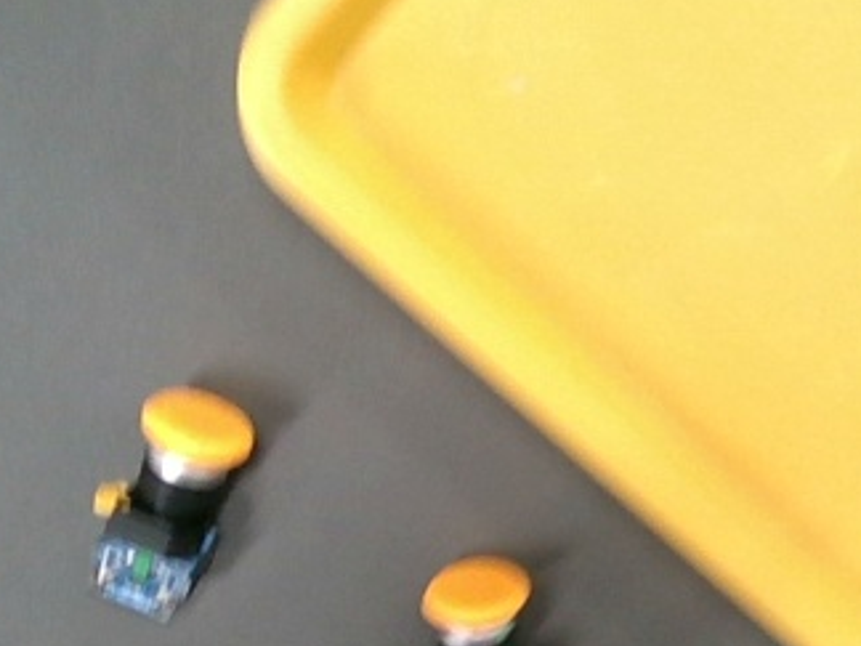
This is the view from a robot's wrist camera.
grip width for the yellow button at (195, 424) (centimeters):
3.9
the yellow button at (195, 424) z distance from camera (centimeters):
36.2
